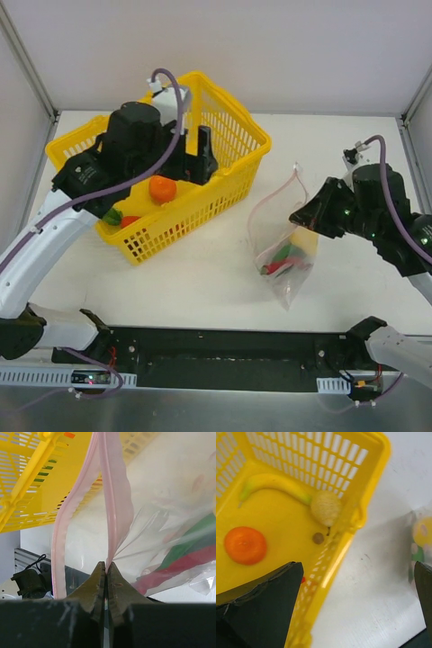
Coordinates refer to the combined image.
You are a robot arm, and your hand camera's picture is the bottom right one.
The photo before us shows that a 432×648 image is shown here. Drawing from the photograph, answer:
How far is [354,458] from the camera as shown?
0.331m

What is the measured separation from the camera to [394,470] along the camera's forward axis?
553 millimetres

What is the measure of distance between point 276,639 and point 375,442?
0.284 m

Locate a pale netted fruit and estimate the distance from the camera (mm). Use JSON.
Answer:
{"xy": [325, 507], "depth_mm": 423}

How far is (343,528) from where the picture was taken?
27.9 cm

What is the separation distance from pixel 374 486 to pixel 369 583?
28.8 cm

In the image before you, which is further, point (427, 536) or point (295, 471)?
point (295, 471)

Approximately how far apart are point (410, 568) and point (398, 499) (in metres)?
0.199

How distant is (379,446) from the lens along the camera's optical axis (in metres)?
0.283

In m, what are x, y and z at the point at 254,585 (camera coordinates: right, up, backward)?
(-0.033, -0.022, -0.101)

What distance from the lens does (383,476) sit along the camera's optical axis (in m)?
0.547

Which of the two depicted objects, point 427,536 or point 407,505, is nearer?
point 427,536

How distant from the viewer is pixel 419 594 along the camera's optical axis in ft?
0.404

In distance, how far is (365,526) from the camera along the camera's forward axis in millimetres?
512

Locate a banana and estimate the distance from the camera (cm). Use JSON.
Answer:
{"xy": [276, 484], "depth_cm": 47.3}

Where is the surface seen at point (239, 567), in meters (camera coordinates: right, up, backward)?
(-0.182, -0.061, -0.460)

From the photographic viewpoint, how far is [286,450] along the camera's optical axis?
408 millimetres

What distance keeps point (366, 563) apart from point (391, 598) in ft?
0.364
